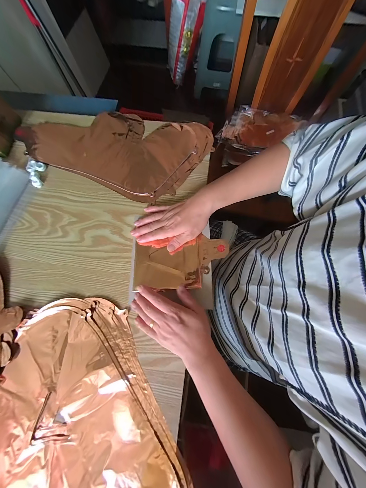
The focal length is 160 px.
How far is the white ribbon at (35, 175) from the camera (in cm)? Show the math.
Edge pixels: (39, 161), (33, 186)
True span ≈ 6.1 cm
Span in the image = √((39 − 33)² + (186 − 161)²) = 26 px
Distance from the camera = focal length × true span / span in the image = 160 × 6.1 / 26 = 37.5 cm
